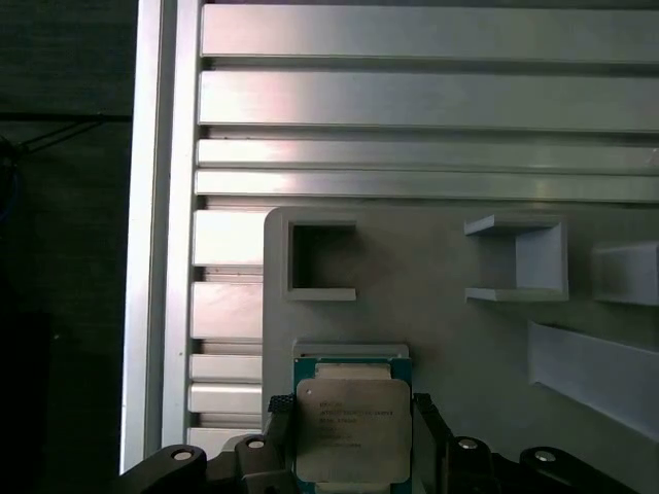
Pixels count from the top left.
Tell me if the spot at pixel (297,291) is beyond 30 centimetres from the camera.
No
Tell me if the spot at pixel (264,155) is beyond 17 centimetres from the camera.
Yes
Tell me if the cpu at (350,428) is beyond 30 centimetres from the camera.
No
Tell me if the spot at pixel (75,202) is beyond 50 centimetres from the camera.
Yes
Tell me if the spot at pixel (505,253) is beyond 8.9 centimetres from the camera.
Yes
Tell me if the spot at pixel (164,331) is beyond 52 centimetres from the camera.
No
